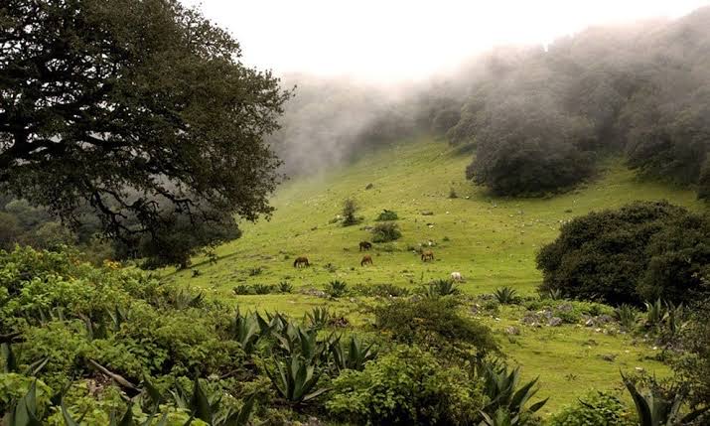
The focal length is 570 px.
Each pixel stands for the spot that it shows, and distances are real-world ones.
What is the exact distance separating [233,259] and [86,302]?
101 ft

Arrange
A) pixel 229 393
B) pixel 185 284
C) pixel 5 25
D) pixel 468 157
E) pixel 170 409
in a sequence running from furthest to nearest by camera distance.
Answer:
pixel 468 157
pixel 185 284
pixel 5 25
pixel 229 393
pixel 170 409

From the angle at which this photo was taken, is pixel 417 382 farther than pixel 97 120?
No

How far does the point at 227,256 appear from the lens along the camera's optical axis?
42.8 m

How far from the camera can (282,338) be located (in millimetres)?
9844

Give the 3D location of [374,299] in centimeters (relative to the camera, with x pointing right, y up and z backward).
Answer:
(71, -307, -2019)

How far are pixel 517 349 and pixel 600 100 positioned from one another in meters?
54.6

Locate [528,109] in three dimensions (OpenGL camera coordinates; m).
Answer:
(18.04, 10.72, -59.03)

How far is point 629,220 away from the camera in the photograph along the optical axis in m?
28.1

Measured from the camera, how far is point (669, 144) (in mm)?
51969

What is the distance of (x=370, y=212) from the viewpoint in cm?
5228

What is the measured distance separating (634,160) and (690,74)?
10.6m

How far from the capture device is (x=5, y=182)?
1262 cm

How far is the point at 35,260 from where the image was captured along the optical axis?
1228 centimetres

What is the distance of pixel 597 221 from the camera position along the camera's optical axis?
2834 centimetres

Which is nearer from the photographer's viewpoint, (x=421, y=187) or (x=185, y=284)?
(x=185, y=284)

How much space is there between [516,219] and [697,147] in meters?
16.5

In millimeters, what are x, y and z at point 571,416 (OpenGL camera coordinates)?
(2770, -2605, -7277)

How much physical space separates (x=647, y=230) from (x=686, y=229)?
110 inches

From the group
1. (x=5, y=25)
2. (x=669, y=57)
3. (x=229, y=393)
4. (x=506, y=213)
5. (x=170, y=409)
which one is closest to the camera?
(x=170, y=409)

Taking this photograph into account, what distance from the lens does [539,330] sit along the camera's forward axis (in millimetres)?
17734

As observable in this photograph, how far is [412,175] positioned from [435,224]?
27.1m
